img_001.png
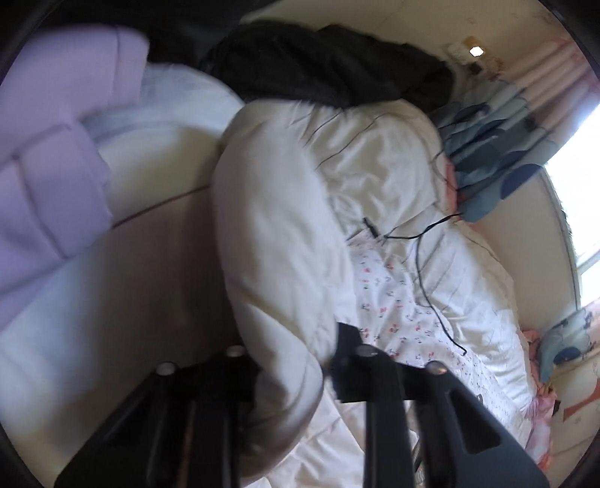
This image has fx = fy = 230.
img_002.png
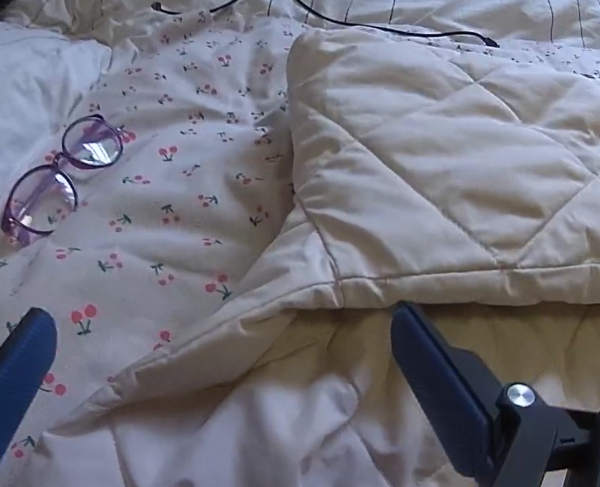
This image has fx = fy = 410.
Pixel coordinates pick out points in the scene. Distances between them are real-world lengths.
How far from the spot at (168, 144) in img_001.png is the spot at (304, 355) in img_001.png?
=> 12.8 cm
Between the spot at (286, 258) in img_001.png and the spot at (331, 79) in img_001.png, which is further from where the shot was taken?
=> the spot at (331, 79) in img_001.png
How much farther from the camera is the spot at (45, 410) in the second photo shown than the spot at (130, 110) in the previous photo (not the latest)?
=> 6.9 cm
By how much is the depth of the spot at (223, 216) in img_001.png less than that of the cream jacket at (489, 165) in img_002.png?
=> 11.3 cm
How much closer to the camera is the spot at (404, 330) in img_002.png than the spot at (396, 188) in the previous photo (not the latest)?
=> 25.3 cm
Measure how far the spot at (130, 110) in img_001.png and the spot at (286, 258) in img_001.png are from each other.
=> 12.9 cm
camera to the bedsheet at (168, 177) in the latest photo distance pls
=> 26.6 cm
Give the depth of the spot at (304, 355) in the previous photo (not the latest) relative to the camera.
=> 7.2 cm
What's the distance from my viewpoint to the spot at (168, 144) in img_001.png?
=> 10.6 cm
